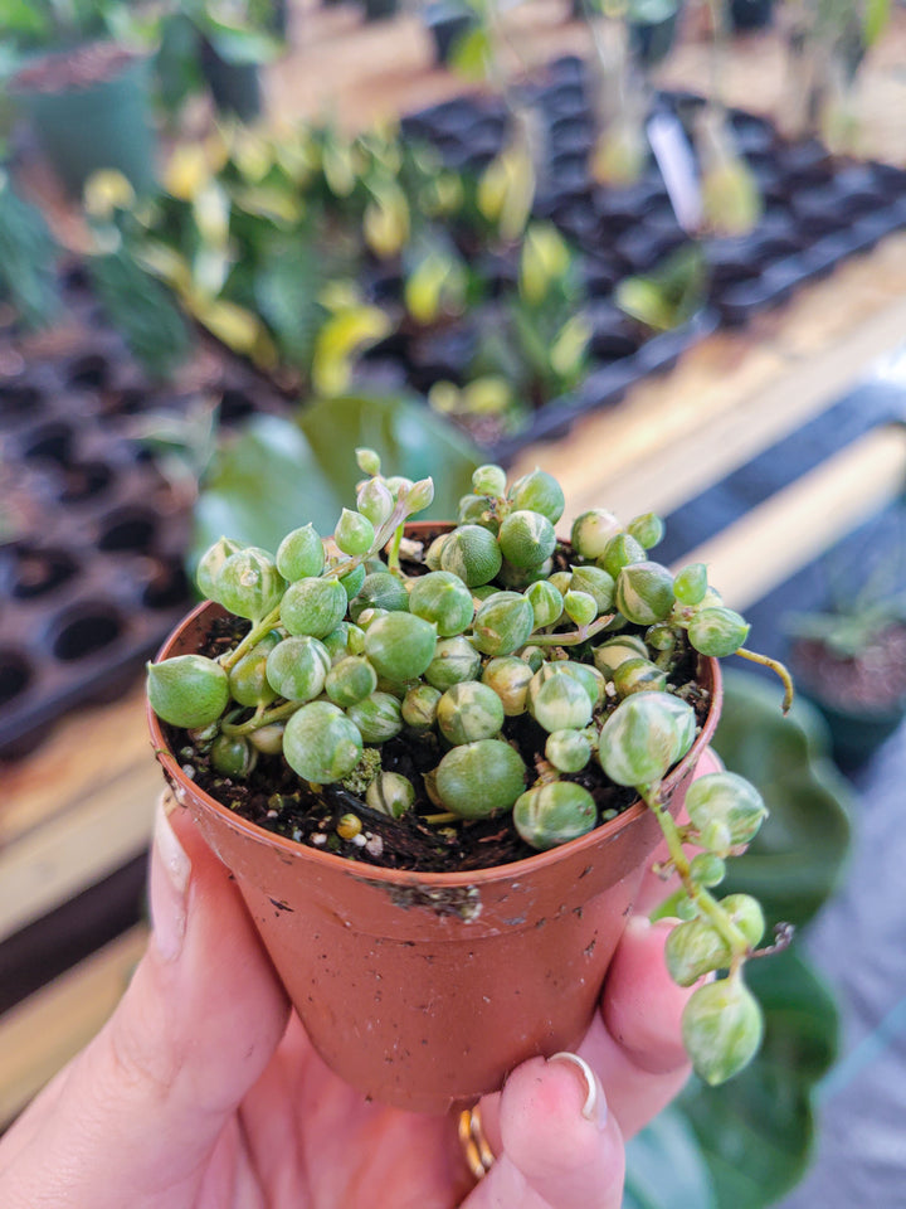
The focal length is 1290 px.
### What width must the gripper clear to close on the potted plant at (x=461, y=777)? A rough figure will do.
The physical width of the potted plant at (x=461, y=777) comes out to 7 centimeters.

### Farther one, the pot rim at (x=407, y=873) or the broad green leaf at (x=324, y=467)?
As for the pot rim at (x=407, y=873) and the broad green leaf at (x=324, y=467), the farther away is the broad green leaf.

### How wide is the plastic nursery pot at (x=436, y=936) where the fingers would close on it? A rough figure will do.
Width-wise, the plastic nursery pot at (x=436, y=936) comes in at 6 centimeters.

